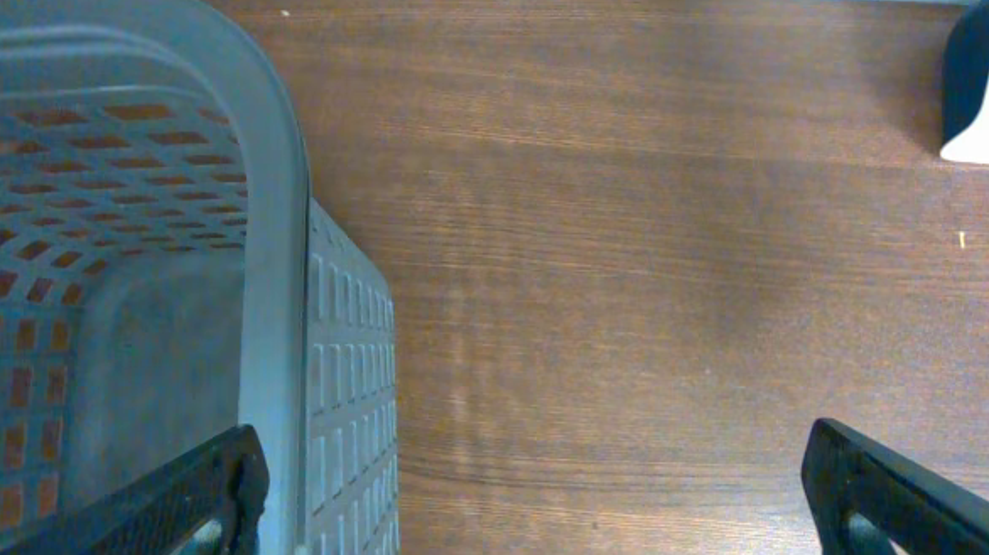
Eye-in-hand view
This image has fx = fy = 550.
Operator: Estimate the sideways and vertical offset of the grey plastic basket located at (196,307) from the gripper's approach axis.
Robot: 27.1 cm left, 15.1 cm down
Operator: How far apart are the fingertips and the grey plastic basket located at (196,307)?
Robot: 43.0 cm
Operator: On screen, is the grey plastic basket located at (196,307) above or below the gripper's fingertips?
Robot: above
